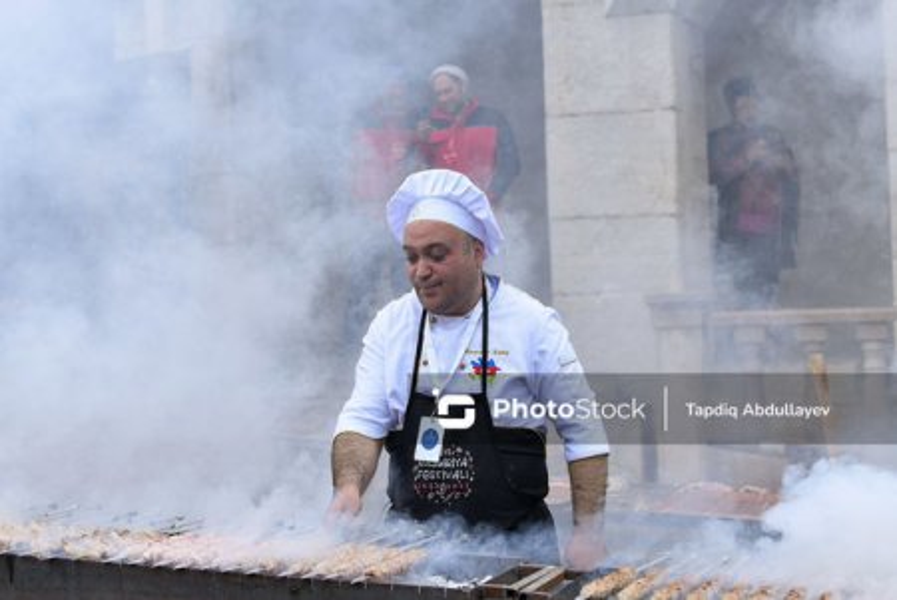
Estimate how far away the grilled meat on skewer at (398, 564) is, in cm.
361.3
